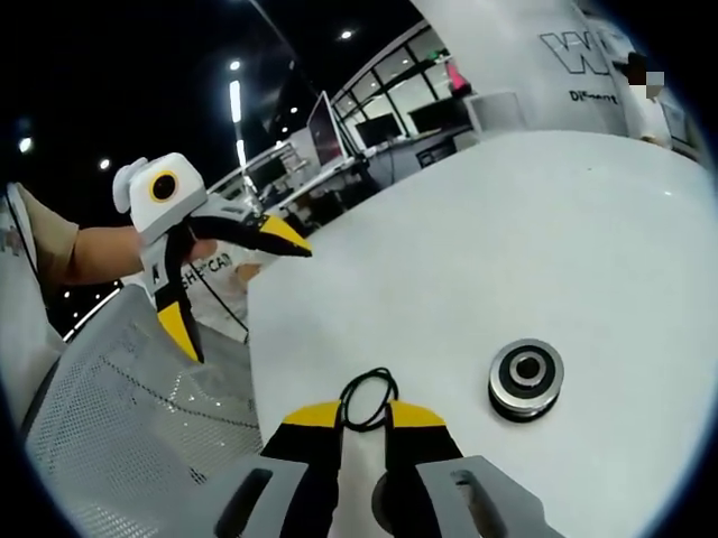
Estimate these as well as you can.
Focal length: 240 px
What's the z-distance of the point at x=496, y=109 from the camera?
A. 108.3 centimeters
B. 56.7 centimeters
A.
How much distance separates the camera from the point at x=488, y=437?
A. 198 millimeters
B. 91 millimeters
B.
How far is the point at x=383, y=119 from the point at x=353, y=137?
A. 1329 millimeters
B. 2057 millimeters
B.
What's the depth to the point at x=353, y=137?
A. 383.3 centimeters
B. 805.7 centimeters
A.
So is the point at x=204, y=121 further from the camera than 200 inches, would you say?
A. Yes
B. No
B.
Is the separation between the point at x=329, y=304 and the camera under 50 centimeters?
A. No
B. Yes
B.
